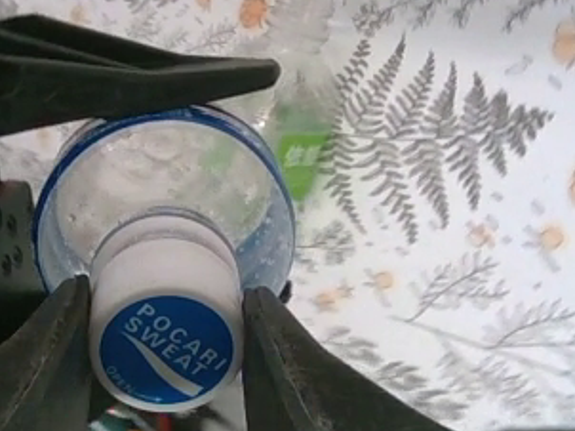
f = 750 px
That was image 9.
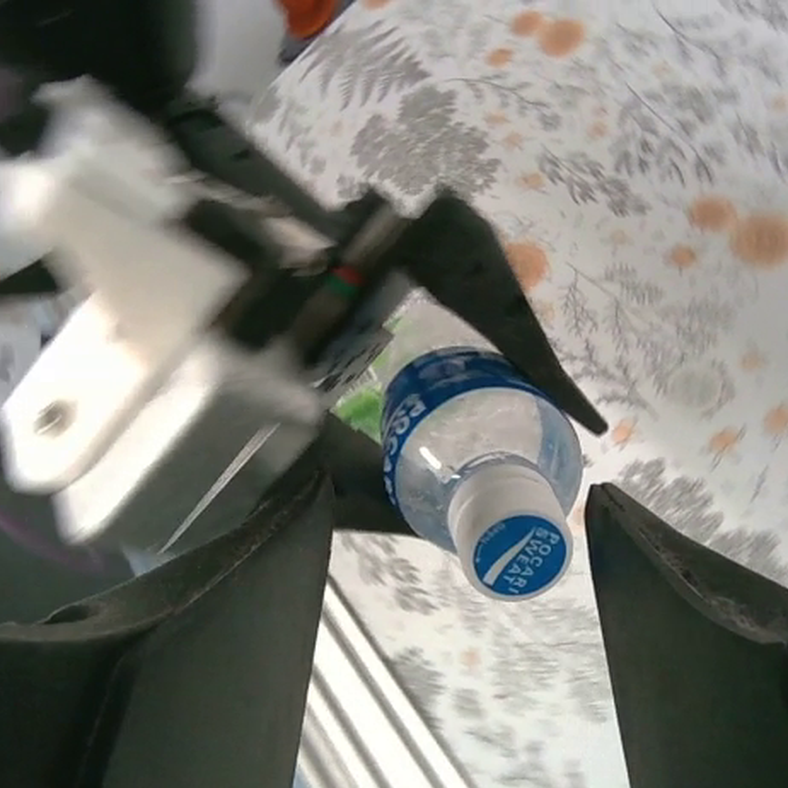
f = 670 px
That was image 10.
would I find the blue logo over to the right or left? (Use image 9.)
left

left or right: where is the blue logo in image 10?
right

